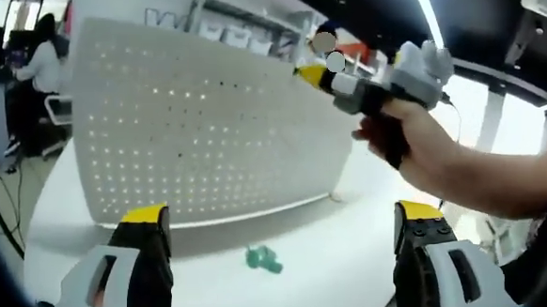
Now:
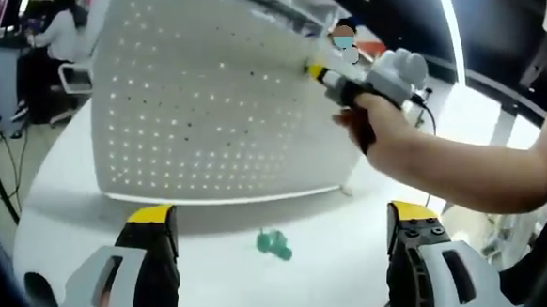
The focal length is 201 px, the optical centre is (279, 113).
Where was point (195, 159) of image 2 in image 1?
[176, 185]
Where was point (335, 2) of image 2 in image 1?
[311, 8]
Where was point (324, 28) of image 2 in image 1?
[302, 35]
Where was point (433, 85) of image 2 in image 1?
hidden
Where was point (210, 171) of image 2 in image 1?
[193, 195]
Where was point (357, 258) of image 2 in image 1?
[351, 264]
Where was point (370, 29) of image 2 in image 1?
[348, 31]
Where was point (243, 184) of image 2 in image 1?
[228, 204]
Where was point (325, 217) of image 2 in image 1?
[315, 227]
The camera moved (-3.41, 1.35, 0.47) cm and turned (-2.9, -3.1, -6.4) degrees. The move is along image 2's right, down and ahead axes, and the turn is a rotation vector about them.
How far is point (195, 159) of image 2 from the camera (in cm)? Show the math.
Same point in image 1: (176, 185)
Lens distortion: too large to triangulate
Depth by eye ~ 32.0 cm
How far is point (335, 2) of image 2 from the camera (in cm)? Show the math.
Same point in image 1: (311, 8)
Lens distortion: too large to triangulate
Depth by eye ~ 325.0 cm
